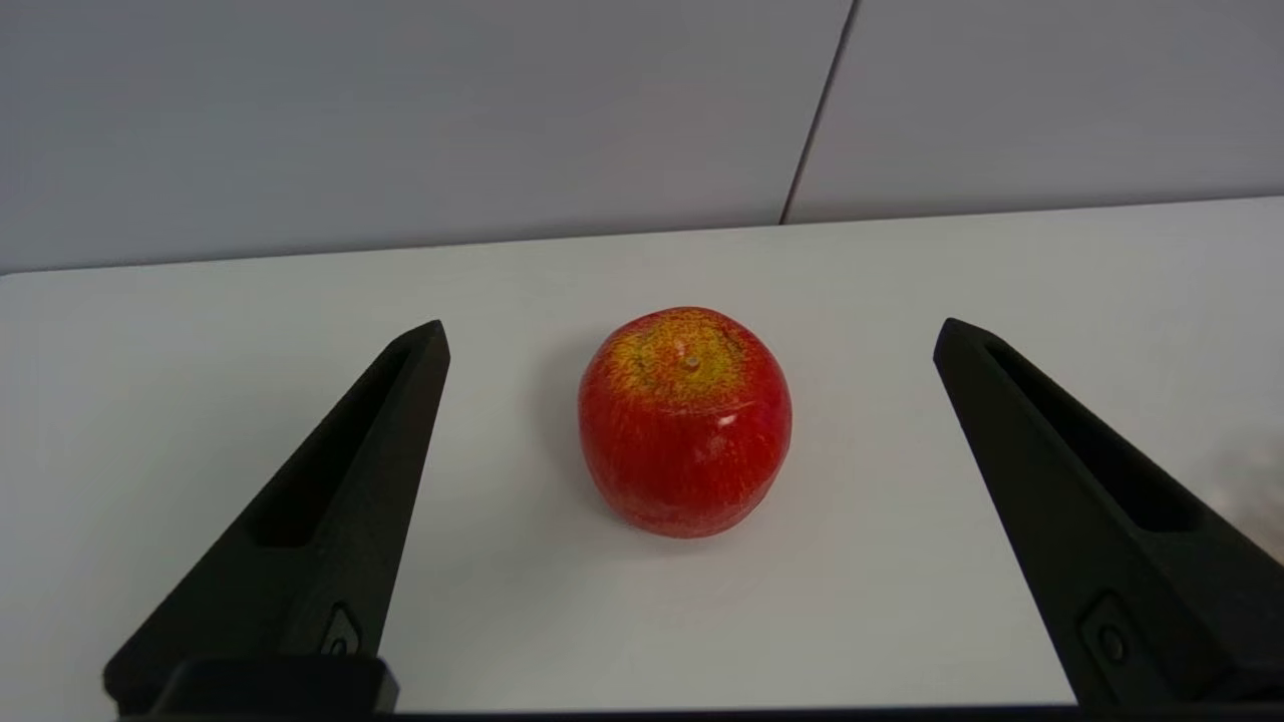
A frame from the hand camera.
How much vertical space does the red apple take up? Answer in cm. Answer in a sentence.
It stands 7.2 centimetres high.
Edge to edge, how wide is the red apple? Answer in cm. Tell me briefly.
Just about 7.3 centimetres.
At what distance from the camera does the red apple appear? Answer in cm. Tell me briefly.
Depth: 20.7 centimetres.
